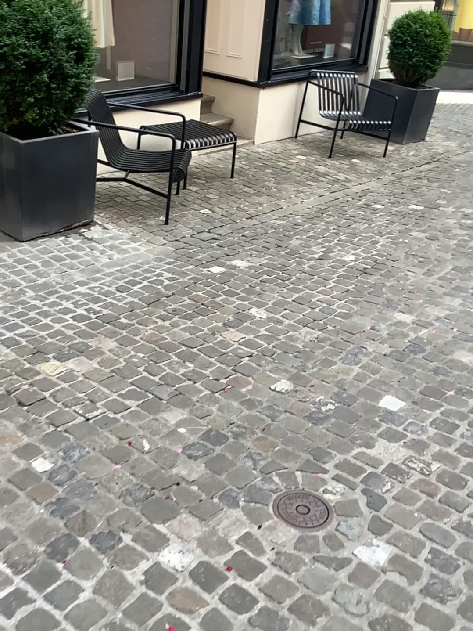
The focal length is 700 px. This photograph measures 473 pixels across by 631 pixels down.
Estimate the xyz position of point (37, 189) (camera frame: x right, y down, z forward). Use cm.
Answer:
(-121, -76, 420)

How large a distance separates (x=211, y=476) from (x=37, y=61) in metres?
2.69

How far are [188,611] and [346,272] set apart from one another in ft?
8.95

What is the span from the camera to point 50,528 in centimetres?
203

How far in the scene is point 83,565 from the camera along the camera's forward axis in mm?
1910

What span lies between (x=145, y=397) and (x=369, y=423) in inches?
34.2

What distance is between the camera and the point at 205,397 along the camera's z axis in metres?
2.78

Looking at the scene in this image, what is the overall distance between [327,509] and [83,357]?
131 centimetres

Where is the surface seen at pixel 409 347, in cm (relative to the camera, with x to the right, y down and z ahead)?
(80, 15, 330)

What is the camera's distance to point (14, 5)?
12.5ft

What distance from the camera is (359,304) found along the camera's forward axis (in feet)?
12.3

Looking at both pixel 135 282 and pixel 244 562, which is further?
pixel 135 282

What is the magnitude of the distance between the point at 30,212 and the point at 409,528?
3.01 meters

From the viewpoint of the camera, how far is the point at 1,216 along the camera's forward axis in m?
4.19

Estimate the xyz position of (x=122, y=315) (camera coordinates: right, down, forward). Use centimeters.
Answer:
(-56, 0, 344)

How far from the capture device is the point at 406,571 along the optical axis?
6.46 ft

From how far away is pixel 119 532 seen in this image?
2.04 metres

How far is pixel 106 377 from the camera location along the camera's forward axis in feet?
9.38

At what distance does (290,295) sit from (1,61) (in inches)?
80.6
